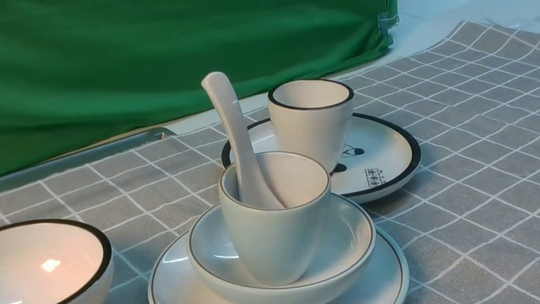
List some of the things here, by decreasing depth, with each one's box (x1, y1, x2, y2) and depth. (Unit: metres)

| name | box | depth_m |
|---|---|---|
| white spoon | [201, 72, 284, 210] | 0.418 |
| white utensil handle | [201, 72, 255, 160] | 0.391 |

